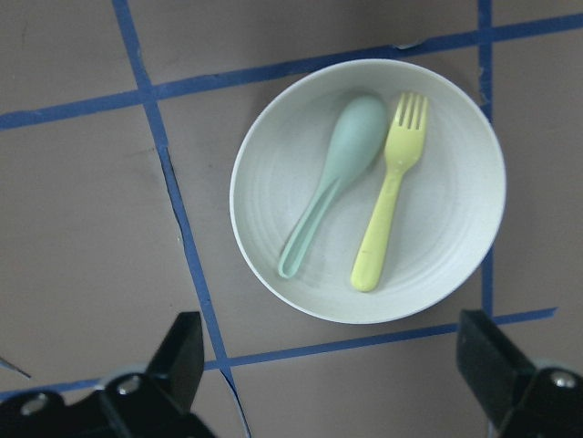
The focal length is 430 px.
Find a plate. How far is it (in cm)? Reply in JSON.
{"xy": [450, 204], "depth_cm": 33.9}
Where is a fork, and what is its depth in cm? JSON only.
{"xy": [405, 139], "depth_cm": 30.0}
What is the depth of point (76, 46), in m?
0.285
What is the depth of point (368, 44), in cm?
29.4
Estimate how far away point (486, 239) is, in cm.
32.1
